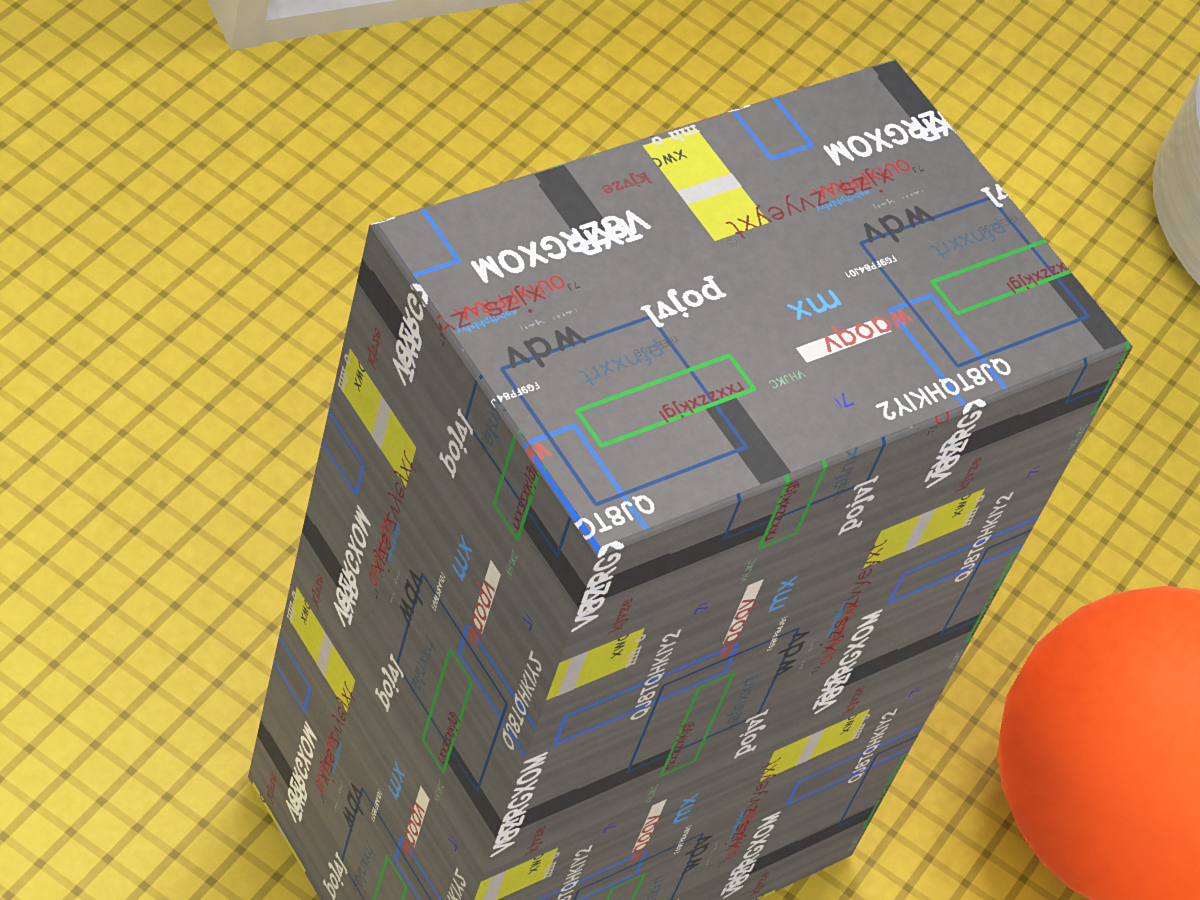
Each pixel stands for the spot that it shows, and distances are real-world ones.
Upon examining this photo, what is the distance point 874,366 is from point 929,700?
10.4 centimetres

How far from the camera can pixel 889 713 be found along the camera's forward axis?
492mm

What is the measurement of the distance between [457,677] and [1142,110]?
315mm

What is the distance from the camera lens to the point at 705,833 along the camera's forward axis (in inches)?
19.23

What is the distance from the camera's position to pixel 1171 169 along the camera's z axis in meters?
0.653

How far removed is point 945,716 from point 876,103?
16.3cm

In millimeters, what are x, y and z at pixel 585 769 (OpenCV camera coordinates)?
(-2, 48, 437)

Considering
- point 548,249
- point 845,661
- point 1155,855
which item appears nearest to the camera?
point 548,249

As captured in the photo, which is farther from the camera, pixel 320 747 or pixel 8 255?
pixel 8 255

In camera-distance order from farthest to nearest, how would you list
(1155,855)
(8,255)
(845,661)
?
(8,255)
(1155,855)
(845,661)

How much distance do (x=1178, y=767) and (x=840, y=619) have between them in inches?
3.66

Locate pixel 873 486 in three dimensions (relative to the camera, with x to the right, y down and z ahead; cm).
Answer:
(3.9, 0.5, 41.3)

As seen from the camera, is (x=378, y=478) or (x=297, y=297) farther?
(x=297, y=297)

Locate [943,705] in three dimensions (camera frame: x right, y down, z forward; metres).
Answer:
(0.067, 0.050, 0.568)

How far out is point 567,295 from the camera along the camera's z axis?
0.408 meters

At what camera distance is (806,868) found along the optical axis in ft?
1.749

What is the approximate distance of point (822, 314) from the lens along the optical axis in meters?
0.416

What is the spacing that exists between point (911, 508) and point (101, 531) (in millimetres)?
188

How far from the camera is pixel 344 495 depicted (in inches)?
17.60

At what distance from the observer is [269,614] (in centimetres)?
54.8

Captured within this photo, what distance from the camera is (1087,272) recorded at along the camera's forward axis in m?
0.649

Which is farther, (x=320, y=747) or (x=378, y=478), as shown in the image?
(x=320, y=747)

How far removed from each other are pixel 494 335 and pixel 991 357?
7.3 centimetres
